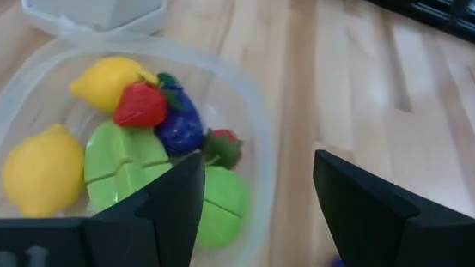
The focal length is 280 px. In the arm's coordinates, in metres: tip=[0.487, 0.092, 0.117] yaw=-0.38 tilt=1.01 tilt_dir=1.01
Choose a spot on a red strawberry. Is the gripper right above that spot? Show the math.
Red strawberry: pixel (139, 105)
Going straight down, the gripper lands at: (217, 215)
Offset right in the picture ≈ -0.055 m
Offset up in the picture ≈ 0.058 m
Picture right, in the arm's axes = (cos(yaw), sin(yaw)) = (cos(-0.38), sin(-0.38)) = (0.929, -0.371)
Picture up, in the arm's axes = (-sin(yaw), cos(yaw)) = (0.371, 0.929)
Move = offset right × picture right + offset up × picture up = -0.055 × (0.929, -0.371) + 0.058 × (0.371, 0.929) = (-0.030, 0.074) m
Target = tip + move = (0.487, 0.092) + (-0.030, 0.074) = (0.457, 0.166) m
Length of the move = √((-0.030)² + 0.074²) = 0.080 m
Lined up (within 0.02 m)? 0.080 ≥ 0.02, so no
